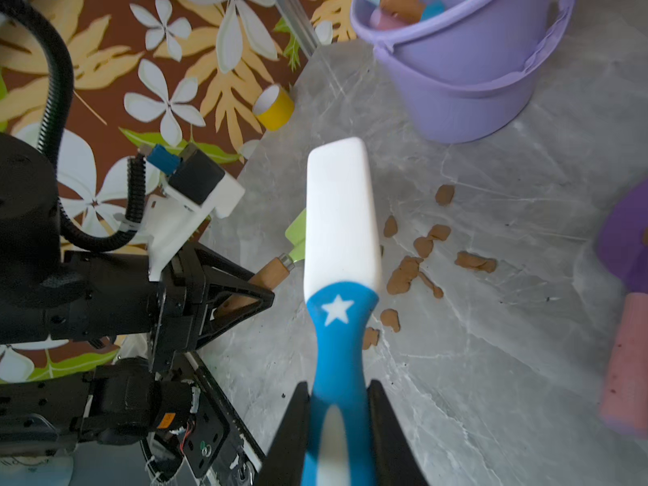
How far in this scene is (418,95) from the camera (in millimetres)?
315

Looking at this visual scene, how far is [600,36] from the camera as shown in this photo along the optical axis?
325 millimetres

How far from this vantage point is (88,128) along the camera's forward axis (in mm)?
500

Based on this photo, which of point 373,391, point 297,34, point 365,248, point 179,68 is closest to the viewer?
point 373,391

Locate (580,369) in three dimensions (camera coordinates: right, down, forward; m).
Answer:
(0.220, 0.101, 0.225)

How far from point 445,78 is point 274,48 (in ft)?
1.895

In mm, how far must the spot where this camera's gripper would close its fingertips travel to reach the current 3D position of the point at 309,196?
85

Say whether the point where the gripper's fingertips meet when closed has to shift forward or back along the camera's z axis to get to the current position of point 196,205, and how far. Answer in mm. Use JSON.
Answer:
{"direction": "forward", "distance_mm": 107}

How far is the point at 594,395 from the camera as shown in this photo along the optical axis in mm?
215

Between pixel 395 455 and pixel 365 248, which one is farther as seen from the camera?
pixel 365 248

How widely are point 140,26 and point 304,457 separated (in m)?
0.691

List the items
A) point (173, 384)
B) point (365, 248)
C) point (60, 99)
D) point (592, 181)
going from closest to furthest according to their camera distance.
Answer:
point (365, 248), point (60, 99), point (592, 181), point (173, 384)

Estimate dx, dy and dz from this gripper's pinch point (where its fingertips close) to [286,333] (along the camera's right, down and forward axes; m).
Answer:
(-0.058, 0.075, 0.313)

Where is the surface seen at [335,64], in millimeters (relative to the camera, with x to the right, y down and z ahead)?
(28, -389, 634)

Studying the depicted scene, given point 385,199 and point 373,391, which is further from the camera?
point 385,199

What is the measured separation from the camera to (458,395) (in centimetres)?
26.5

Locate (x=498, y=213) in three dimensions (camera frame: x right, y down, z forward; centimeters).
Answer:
(20.4, -3.2, 31.0)

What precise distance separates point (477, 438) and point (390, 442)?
9.74 inches

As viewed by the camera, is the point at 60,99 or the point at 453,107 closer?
the point at 60,99

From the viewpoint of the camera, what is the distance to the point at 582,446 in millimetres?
208

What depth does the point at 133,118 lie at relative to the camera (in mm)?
541

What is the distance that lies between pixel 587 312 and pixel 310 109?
575mm

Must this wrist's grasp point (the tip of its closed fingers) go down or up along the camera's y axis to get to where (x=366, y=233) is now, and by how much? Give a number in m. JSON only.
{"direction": "up", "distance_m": 0.054}

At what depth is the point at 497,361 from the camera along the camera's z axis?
10.14 inches

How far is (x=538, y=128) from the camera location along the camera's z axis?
0.323 meters

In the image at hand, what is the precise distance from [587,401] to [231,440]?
408 mm

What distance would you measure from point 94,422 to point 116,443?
3.9 centimetres
